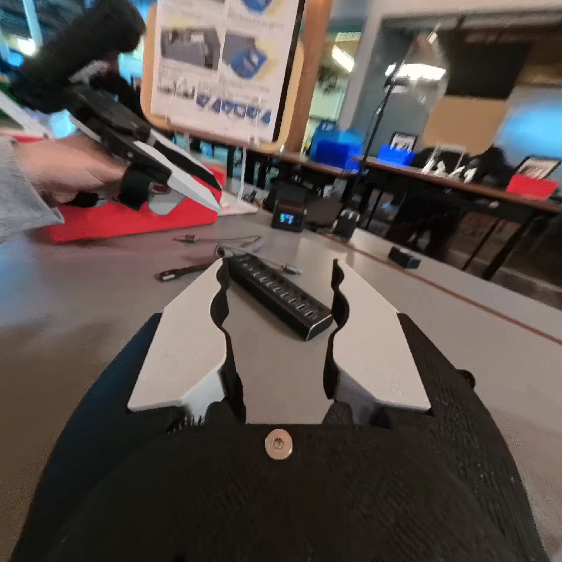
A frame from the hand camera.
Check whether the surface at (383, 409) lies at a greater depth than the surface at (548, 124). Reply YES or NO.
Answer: NO
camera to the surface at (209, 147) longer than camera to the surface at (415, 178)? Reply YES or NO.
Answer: YES
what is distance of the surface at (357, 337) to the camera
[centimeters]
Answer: 8
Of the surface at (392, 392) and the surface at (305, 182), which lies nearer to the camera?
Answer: surface at (392, 392)
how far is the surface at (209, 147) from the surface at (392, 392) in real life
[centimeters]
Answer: 335
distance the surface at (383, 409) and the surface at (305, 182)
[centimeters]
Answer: 291
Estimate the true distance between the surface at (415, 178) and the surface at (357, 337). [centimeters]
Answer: 178
